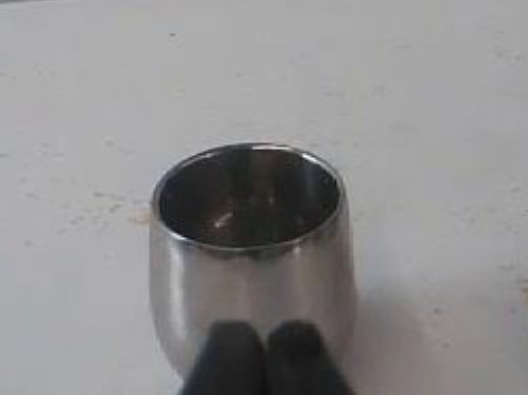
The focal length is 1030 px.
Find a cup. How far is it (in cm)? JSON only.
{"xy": [249, 221], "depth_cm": 38.6}
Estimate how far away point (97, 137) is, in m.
0.550
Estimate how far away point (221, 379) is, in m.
0.100
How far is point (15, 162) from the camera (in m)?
0.532
